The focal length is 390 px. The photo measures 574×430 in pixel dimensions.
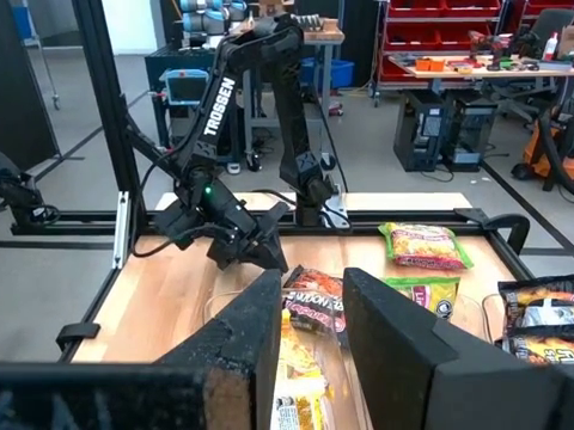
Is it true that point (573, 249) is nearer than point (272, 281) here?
No

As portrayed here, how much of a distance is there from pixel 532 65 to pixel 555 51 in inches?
13.64

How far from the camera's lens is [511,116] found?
4035 millimetres

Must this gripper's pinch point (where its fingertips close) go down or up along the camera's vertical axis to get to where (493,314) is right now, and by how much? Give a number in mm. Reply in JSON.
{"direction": "down", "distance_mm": 112}

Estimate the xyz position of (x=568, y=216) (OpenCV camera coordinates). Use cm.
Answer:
(176.4, 1.1, 245.5)

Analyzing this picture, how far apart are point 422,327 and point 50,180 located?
128.68 inches

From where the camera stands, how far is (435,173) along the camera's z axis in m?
2.977

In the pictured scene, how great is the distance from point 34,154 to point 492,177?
355.9 centimetres

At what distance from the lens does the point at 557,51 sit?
3085 millimetres

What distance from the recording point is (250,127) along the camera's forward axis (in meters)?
2.916

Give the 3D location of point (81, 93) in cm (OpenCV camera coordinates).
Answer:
(-262.7, -155.4, 480.8)

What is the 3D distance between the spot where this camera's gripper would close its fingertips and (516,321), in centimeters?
45.2

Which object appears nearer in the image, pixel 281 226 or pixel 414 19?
pixel 281 226

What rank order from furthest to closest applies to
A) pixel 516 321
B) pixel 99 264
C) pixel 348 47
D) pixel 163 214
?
pixel 348 47 → pixel 99 264 → pixel 163 214 → pixel 516 321

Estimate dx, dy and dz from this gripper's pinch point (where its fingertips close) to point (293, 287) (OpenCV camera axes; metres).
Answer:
(0.004, 0.100, 0.524)

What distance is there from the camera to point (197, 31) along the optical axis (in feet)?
8.302

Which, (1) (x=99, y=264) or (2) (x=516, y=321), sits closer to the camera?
(2) (x=516, y=321)

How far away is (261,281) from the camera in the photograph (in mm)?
95

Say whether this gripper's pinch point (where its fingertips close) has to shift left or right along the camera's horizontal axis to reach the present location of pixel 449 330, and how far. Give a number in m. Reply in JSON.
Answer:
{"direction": "right", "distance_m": 0.022}

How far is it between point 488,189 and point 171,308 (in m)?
2.688

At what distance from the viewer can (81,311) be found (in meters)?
1.734

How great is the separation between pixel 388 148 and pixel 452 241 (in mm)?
2765

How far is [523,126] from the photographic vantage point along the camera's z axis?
3824mm

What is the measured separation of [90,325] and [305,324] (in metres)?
0.334

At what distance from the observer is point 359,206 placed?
0.900m

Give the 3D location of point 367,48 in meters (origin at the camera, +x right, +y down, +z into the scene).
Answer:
(0.913, -1.895, 4.399)

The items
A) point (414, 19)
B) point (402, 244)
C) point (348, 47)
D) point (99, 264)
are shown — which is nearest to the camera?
point (402, 244)
